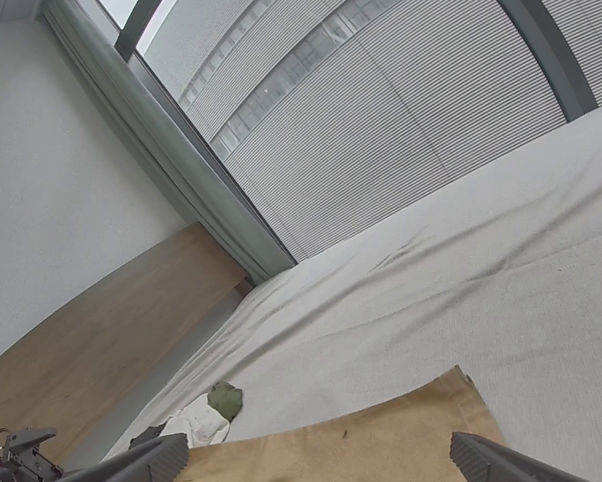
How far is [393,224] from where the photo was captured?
2.828ft

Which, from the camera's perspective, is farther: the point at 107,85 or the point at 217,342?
the point at 107,85

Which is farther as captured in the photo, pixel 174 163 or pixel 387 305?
pixel 174 163

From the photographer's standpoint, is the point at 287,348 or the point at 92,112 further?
the point at 92,112

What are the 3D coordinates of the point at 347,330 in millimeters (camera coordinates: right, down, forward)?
(77, 147, 454)

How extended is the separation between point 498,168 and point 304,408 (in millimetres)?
767

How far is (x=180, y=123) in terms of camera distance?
138.6 cm

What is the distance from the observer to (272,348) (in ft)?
1.961

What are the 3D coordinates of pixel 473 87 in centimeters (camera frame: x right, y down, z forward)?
(59.2, -56.8, 86.5)

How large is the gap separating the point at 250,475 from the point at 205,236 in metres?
1.298

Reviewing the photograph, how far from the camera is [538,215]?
35.7cm

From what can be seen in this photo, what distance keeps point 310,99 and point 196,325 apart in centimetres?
106.7

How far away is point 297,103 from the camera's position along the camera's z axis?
3.840ft

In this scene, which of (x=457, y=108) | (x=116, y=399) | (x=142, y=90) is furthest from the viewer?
(x=142, y=90)

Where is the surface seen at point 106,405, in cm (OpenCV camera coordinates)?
(-68.3, 52.9, 76.1)

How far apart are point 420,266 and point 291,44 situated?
3.554 ft

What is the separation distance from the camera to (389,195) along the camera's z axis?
1.131m

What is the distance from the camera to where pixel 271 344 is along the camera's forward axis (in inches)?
23.84

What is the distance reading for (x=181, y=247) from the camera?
131.7cm

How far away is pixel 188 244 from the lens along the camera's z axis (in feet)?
4.442

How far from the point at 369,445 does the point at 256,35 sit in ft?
4.736

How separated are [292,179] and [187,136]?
58.8cm

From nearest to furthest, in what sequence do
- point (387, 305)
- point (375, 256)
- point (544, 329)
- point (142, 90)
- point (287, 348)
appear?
point (544, 329) < point (387, 305) < point (287, 348) < point (375, 256) < point (142, 90)
